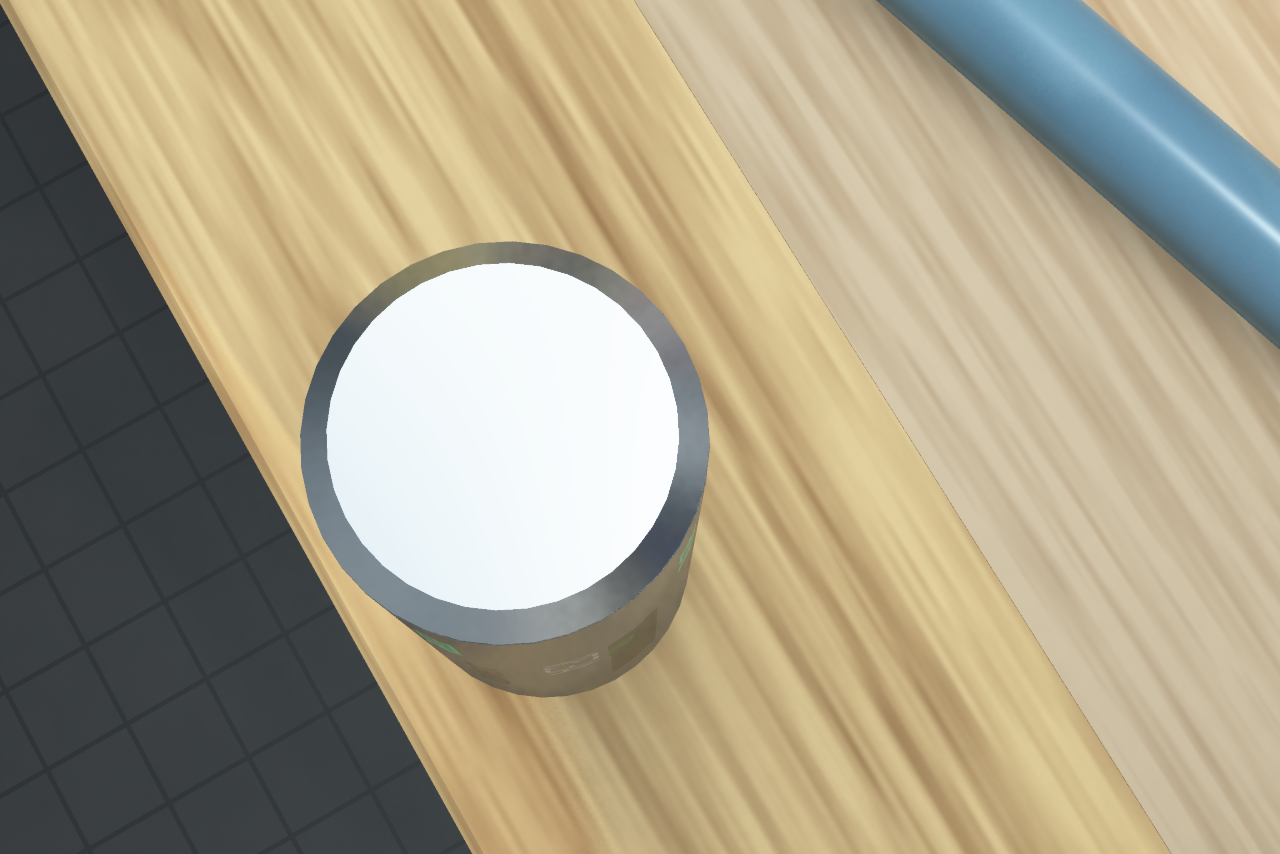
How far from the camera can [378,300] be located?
277mm

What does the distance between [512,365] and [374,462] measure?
0.02 metres

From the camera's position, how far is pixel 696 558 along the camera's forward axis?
1.324ft

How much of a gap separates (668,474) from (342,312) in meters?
0.16

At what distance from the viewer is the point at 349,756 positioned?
1.17m

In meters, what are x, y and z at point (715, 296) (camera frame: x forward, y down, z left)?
(0.413, -0.025, -0.015)

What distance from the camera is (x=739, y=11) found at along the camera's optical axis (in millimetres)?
422

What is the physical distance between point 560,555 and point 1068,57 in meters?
0.17

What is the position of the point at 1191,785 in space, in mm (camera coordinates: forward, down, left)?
(395, 67, -102)

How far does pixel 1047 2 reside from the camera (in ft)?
1.30

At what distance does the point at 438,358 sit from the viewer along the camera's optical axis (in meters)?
0.27

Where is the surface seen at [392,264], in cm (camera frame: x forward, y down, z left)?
(41.4, -3.2, 4.8)

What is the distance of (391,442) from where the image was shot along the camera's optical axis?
0.891ft

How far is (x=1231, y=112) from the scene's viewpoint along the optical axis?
16.48 inches

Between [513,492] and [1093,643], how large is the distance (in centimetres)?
16.8

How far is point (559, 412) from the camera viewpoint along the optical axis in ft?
0.89

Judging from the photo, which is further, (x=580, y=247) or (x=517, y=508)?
(x=580, y=247)

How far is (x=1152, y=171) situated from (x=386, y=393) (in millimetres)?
179

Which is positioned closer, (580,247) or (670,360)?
(670,360)

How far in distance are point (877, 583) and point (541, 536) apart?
14.6 centimetres
